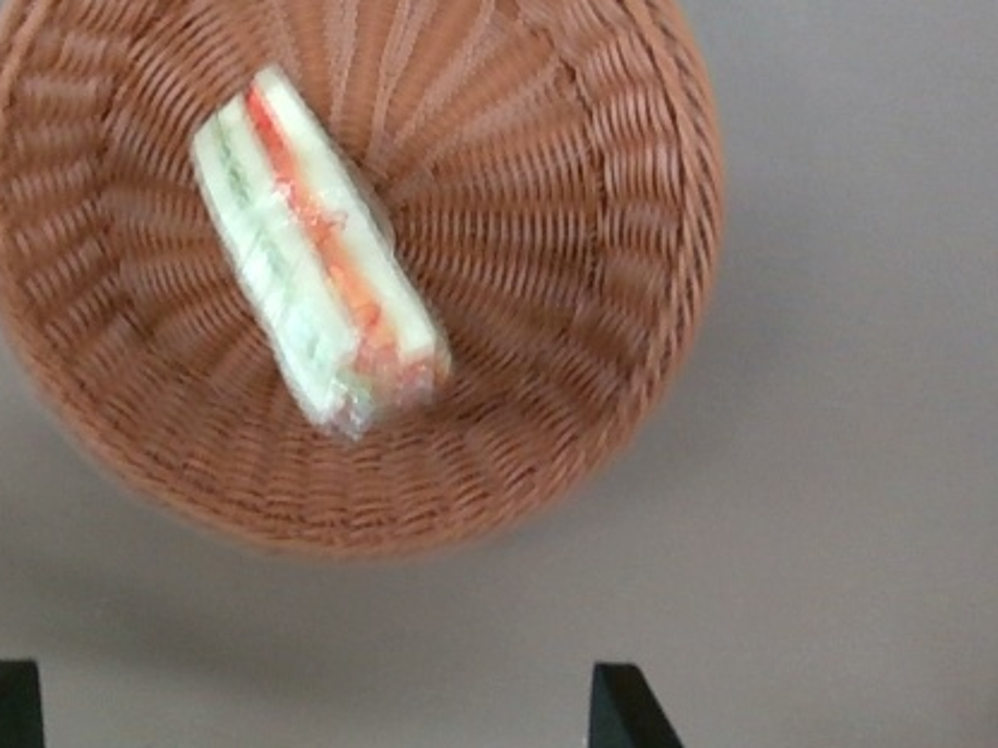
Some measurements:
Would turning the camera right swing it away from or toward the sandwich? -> away from
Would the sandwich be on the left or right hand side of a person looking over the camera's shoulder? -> left
